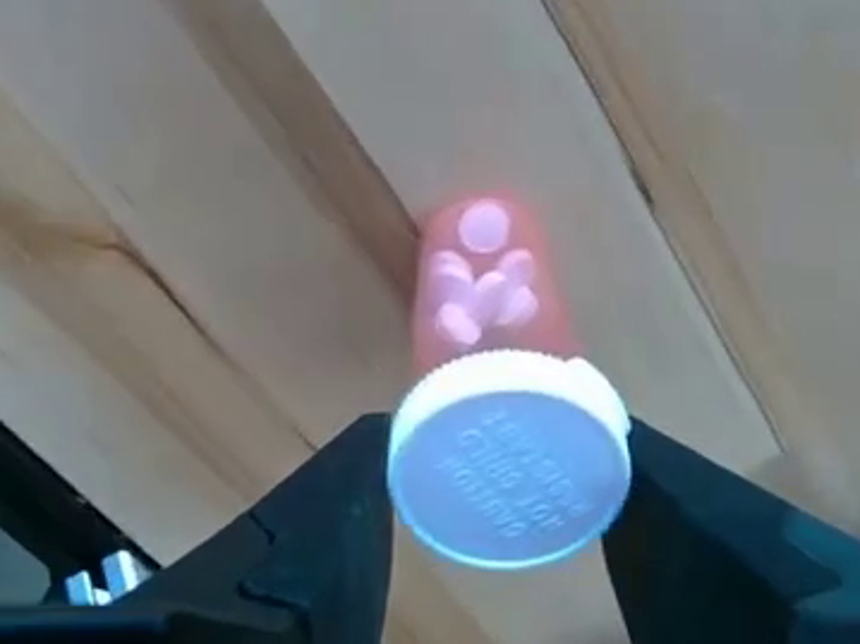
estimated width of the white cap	0.026 meters
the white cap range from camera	0.081 meters
